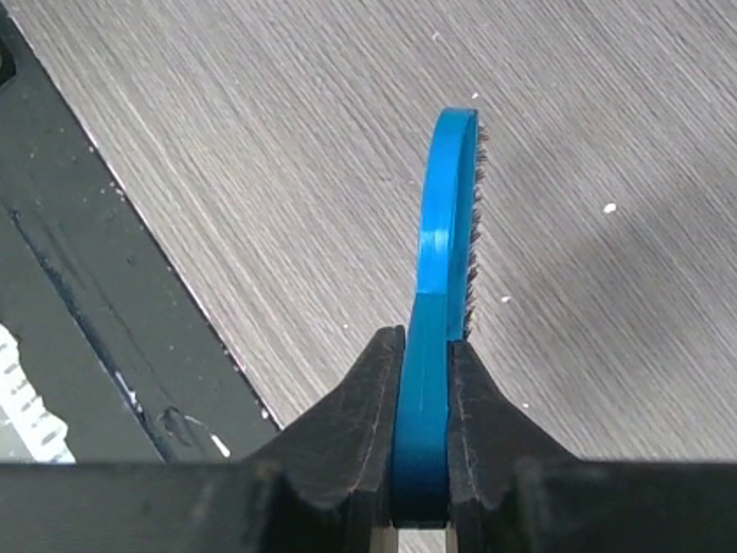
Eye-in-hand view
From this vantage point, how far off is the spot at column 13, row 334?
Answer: 38.7 centimetres
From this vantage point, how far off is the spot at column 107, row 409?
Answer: 37.0 centimetres
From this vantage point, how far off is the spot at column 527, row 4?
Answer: 30.5 centimetres
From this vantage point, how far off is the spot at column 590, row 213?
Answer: 29.9 centimetres
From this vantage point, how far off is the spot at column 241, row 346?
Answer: 35.0 centimetres
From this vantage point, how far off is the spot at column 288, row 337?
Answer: 34.2 centimetres
